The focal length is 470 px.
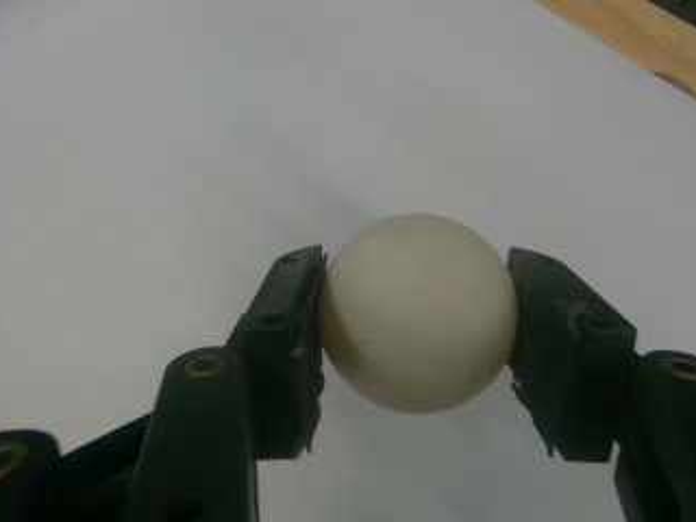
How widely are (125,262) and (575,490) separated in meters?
0.227

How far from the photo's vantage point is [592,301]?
78mm

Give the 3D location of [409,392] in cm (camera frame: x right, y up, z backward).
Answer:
(1.1, -2.4, -8.6)

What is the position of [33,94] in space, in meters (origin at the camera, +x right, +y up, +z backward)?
(-0.172, 0.091, -0.264)

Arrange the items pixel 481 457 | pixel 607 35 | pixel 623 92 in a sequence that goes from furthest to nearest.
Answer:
pixel 607 35
pixel 623 92
pixel 481 457

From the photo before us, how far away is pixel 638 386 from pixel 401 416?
150mm

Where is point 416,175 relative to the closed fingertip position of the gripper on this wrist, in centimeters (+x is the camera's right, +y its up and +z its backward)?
(2.4, 5.3, -14.5)

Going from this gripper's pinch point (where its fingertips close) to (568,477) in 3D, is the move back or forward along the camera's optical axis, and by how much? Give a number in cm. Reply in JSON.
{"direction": "forward", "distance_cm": 8.7}

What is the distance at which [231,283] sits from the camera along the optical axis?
22.6 centimetres

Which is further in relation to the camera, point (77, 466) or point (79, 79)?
point (79, 79)

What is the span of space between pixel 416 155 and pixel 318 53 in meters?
0.092

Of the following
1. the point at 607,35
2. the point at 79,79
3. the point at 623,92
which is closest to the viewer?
the point at 79,79

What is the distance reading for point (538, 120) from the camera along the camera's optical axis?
0.913 feet

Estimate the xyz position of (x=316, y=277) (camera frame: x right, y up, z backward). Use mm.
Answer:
(-6, -3, -97)

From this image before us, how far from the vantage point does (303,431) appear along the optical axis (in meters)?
0.081

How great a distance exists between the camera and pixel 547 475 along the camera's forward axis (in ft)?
0.653

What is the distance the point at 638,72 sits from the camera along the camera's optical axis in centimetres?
30.0

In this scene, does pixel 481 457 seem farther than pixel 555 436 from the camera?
Yes

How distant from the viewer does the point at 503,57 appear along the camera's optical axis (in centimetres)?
29.9

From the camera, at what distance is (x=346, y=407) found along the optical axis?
0.676ft

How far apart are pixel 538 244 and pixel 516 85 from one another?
0.361ft

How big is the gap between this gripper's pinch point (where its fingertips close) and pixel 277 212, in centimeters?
14.4

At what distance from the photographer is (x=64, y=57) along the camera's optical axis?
0.904ft

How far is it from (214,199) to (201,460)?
0.672 ft

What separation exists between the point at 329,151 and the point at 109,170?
0.114 metres

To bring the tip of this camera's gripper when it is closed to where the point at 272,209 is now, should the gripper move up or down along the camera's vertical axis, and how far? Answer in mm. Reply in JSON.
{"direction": "up", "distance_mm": 33}

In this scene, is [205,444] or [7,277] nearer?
[205,444]
